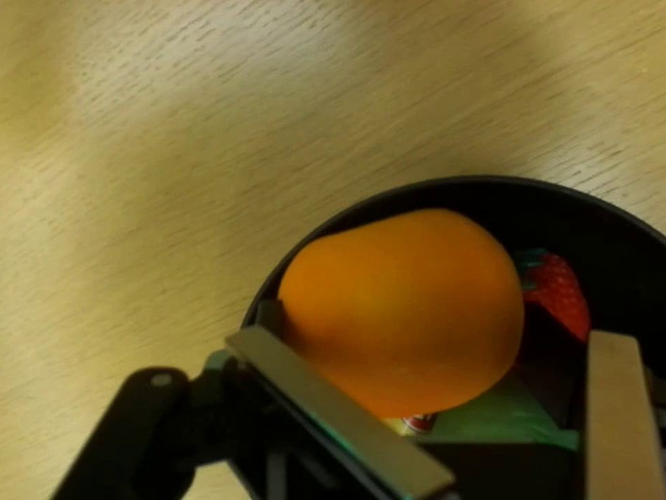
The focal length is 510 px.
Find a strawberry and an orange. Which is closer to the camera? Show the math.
Strawberry: pixel (556, 296), depth: about 18.7 cm
Orange: pixel (407, 305), depth: about 13.8 cm
Compare the depths: 13.8 < 18.7
Closer: orange
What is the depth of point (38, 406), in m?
0.296
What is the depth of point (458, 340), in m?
0.138
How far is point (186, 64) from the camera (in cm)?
23.4
